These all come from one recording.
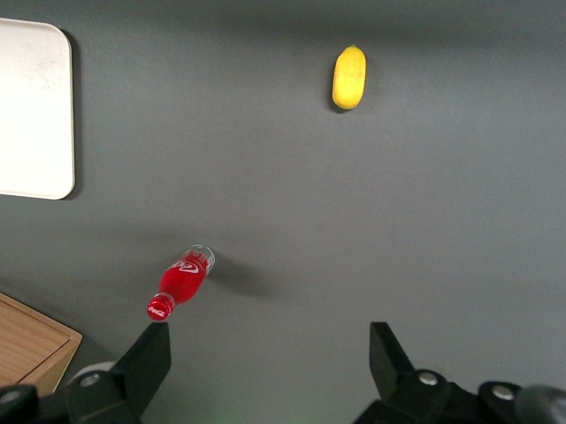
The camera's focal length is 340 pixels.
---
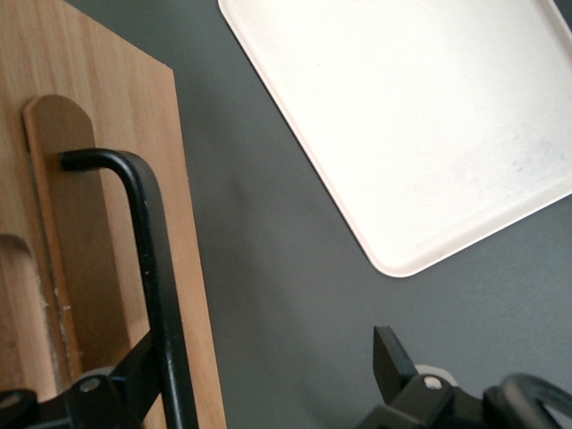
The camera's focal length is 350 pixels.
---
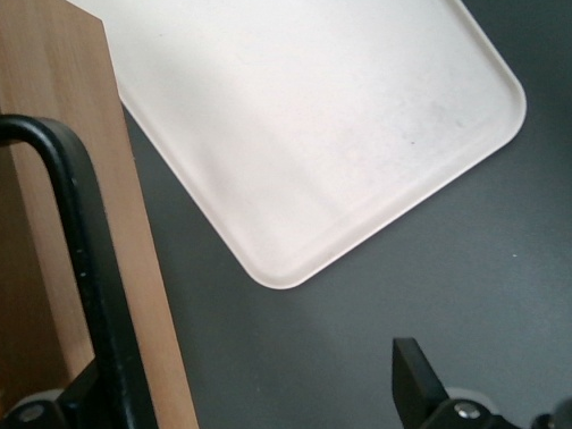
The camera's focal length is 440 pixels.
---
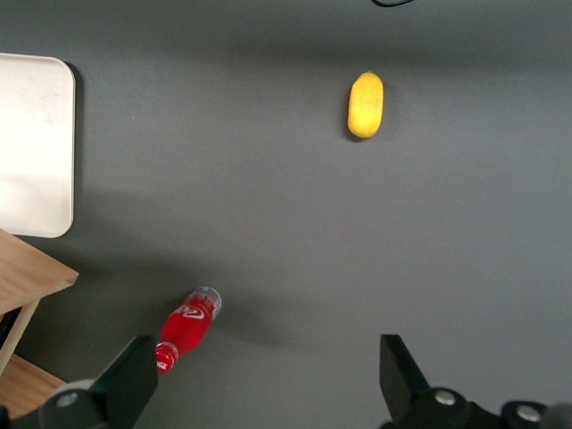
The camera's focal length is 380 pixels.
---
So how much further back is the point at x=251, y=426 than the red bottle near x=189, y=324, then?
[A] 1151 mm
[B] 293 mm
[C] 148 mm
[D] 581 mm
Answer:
C
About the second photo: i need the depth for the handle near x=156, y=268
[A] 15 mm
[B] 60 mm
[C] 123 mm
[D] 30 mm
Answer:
C
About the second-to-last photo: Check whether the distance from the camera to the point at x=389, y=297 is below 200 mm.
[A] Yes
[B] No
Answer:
B
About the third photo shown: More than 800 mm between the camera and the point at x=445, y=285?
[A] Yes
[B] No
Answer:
B
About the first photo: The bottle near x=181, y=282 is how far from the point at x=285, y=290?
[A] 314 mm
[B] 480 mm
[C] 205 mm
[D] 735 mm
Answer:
C
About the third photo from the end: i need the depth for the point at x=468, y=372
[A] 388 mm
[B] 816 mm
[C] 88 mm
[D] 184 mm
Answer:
A
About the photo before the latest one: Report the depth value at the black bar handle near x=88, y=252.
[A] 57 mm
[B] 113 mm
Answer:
B
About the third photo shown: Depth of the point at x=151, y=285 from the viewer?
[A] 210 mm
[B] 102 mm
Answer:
A
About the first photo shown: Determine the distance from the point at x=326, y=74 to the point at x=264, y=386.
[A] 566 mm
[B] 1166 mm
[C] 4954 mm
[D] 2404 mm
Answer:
A
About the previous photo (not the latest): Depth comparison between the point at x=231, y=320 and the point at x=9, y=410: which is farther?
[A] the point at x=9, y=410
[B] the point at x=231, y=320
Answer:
B
